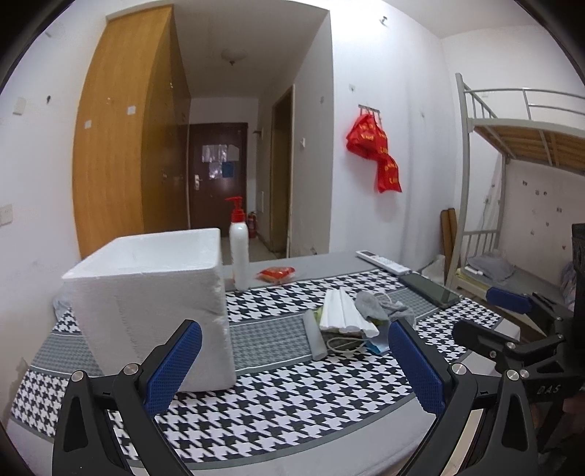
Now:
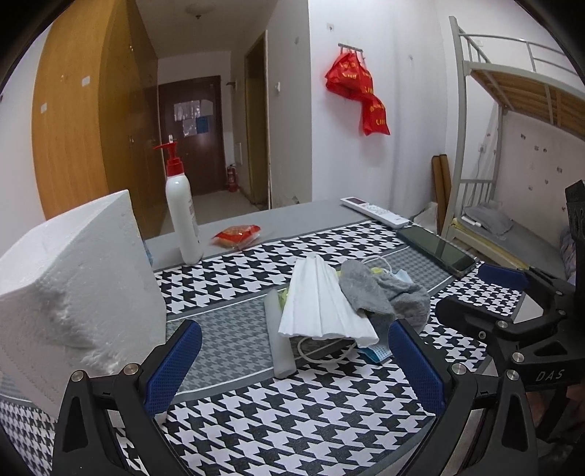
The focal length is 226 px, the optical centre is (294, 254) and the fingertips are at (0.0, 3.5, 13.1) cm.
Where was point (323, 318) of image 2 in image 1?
[346, 319]
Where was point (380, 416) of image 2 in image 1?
[381, 384]
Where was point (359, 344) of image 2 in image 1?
[367, 338]
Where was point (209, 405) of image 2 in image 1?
[267, 375]
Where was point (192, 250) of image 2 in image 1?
[245, 280]
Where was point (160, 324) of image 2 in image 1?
[228, 325]
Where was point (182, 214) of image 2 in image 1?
[241, 252]
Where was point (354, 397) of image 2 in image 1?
[364, 372]
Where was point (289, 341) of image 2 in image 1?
[322, 338]
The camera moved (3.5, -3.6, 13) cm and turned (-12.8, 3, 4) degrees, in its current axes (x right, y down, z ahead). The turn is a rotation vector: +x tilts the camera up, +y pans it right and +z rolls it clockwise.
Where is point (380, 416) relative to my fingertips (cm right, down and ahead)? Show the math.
Same point in image 1: (381, 384)
Lens distortion: too large to triangulate
Depth by eye ≈ 14.3 cm
Right of the camera ≈ 7.2 cm
Down from the camera ≈ 13.6 cm
From the fingertips = (right, down, depth) - fingertips = (7.2, 13.6, 14.3) - (0.0, 3.5, 13.1) = (7.2, 10.1, 1.2) cm
Between the fingers? no
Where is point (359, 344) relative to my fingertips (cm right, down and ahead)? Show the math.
Same point in image 1: (367, 338)
Lens distortion: small
Without the rotation = (367, 338) rotated by (12.8, -3, -4) degrees = (354, 279)
Parallax in y = 279 - 344 = -65 px
Pixels from centre = 279 - 254 = 25 px
Depth = (focal length * move down - pixels from centre * move ahead) / parallax = (226 * (-3.6) - 25 * 13) / (-65) = (-813.6 - 325) / (-65) = -1138.6 / (-65) = 17.5 cm
Right of the camera ≈ 5.6 cm
Down from the camera ≈ 7.6 cm
From the fingertips = (right, down, depth) - fingertips = (5.6, 7.6, 17.5) - (0.0, 3.5, 13.1) = (5.6, 4.1, 4.4) cm
Between the fingers? no
